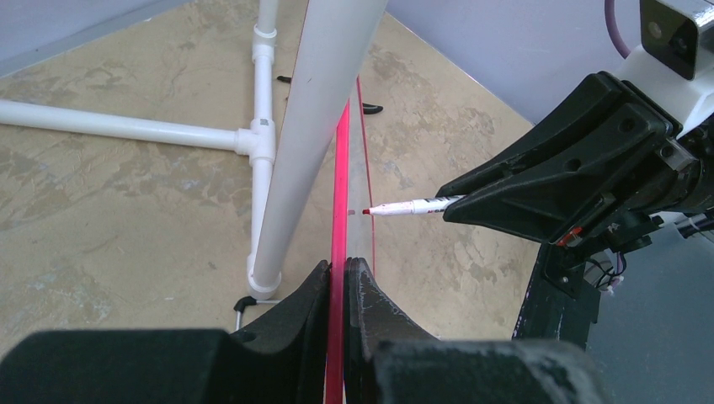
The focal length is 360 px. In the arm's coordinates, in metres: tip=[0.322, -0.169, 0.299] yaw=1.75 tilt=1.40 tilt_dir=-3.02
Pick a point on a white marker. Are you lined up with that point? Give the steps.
White marker: pixel (432, 205)
Spot straight below the gripper: (268, 361)
Error right in the picture ~ 0.068 m
Error up in the picture ~ 0.064 m
Picture right, in the arm's axes = (cos(yaw), sin(yaw)) = (cos(1.75), sin(1.75)) = (-0.178, 0.984)
Picture up, in the arm's axes = (-sin(yaw), cos(yaw)) = (-0.984, -0.178)
Move = error right * picture right + error up * picture up = 0.068 * (-0.178, 0.984) + 0.064 * (-0.984, -0.178) = (-0.075, 0.056) m
Target = tip + move = (0.322, -0.169) + (-0.075, 0.056) = (0.247, -0.113) m
Length of the move = sqrt((-0.075)**2 + 0.056**2) = 0.094 m
Lined up (within 0.02 m)? 0.094 >= 0.02, so no
